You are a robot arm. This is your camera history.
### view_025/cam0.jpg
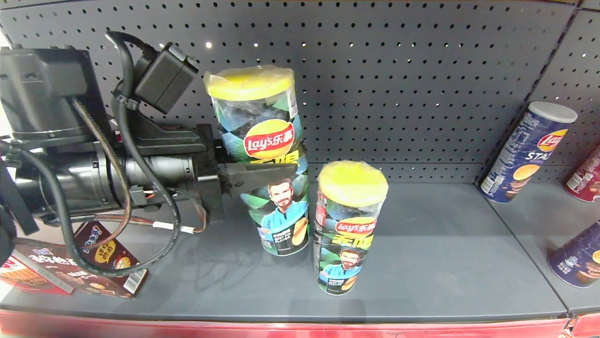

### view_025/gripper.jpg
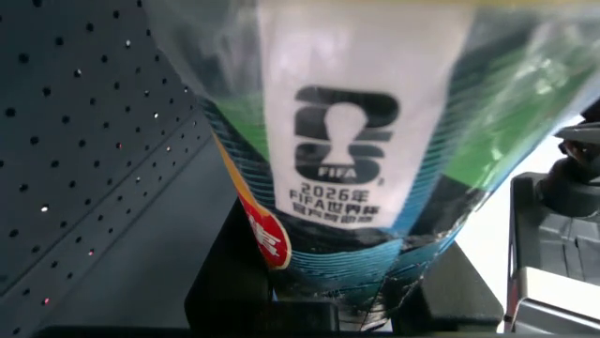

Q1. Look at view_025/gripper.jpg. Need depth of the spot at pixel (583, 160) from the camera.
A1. 42.5 cm

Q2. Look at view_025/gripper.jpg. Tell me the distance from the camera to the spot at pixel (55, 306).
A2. 26.7 cm

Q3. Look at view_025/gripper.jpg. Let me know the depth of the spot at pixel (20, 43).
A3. 17.9 cm

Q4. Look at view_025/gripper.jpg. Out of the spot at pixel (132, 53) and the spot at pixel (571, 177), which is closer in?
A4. the spot at pixel (132, 53)

